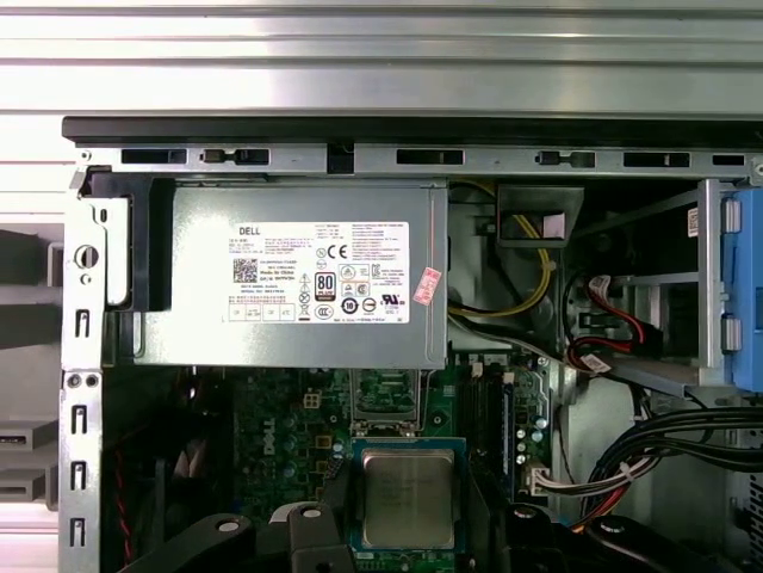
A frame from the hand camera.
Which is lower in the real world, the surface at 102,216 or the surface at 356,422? the surface at 356,422
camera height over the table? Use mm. ~354mm
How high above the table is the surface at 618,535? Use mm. ~249mm
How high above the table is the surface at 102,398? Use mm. ~168mm
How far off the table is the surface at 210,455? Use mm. ~83mm
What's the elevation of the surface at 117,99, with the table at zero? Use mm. ~0mm
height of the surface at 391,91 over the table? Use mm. ~0mm
